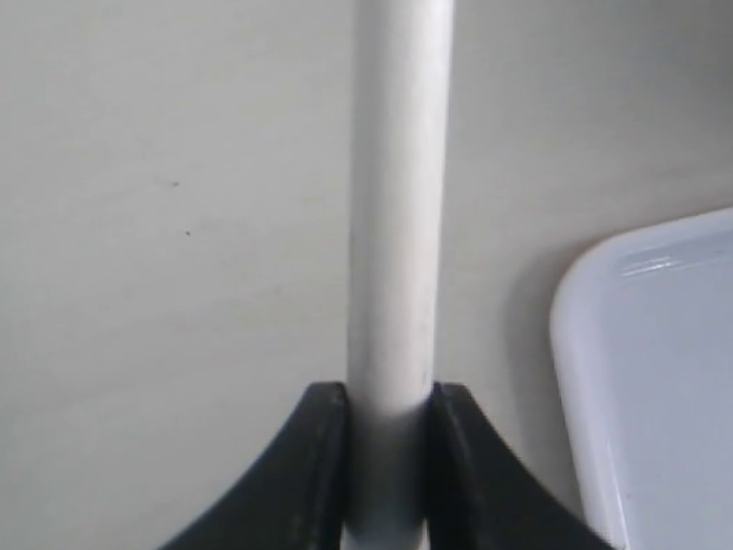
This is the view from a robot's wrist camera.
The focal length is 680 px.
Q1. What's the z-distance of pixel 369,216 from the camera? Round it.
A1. 10cm

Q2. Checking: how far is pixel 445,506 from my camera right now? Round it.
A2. 9cm

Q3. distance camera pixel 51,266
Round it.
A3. 23cm

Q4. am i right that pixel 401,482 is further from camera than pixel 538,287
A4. no

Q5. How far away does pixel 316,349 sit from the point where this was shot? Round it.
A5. 23cm

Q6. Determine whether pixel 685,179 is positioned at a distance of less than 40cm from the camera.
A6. yes

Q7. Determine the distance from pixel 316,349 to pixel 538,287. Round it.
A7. 8cm

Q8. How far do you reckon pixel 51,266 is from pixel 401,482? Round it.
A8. 17cm

